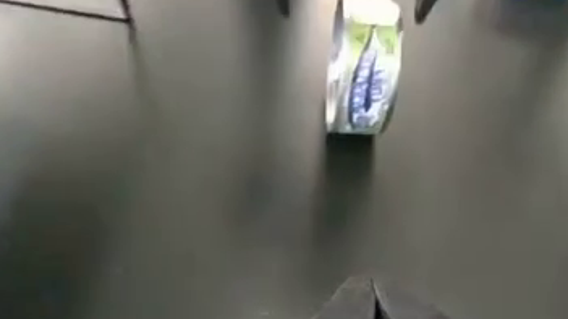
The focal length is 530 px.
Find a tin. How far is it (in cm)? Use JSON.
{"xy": [363, 63], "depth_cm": 29.3}
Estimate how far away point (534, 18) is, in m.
0.44
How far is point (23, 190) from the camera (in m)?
0.32
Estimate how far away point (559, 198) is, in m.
0.35
